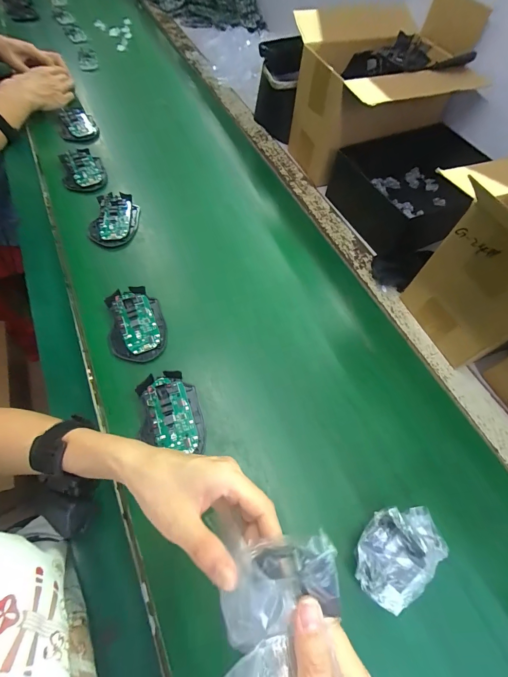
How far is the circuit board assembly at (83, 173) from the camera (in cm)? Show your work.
Endpoints: (62, 178), (107, 178)
Physical span ≈ 8.7 cm
Apparent span = 107 - 62 = 45 px
Focal length ≈ 310 px
Distance from the camera = focal length · physical span / apparent span = 310 · 8.7 / 45 = 59.9 cm
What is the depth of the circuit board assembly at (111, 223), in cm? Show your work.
Endpoints: (112, 192), (112, 248)
Physical span ≈ 9.6 cm
Apparent span = 248 - 192 = 56 px
Distance from the camera = focal length · physical span / apparent span = 310 · 9.6 / 56 = 53.1 cm
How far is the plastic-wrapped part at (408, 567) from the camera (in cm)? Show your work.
Endpoints: (427, 509), (369, 597)
Physical span ≈ 10.0 cm
Apparent span = √((427 - 369)² + (597 - 509)²) = 105 px
Distance from the camera = focal length · physical span / apparent span = 310 · 10.0 / 105 = 29.5 cm
